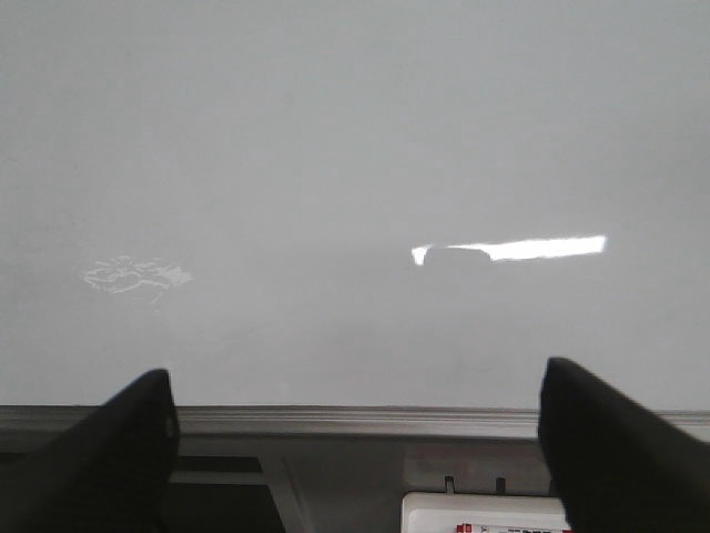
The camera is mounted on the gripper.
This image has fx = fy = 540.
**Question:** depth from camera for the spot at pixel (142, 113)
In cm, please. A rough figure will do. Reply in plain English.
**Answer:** Relative to the camera, the spot at pixel (142, 113) sits at a depth of 37 cm.

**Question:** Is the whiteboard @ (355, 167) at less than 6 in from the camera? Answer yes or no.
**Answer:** No

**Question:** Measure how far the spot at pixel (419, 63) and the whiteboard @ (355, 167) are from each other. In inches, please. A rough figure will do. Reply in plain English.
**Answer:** From the spot at pixel (419, 63) to the whiteboard @ (355, 167) it is 3 in.

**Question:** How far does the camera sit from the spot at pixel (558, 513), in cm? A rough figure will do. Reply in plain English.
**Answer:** The spot at pixel (558, 513) appears at a camera distance of 43 cm.

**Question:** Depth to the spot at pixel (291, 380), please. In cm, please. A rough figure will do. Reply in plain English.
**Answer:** Along the camera's viewing axis, the spot at pixel (291, 380) is 36 cm out.

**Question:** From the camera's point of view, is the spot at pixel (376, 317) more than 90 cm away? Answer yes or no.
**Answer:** No

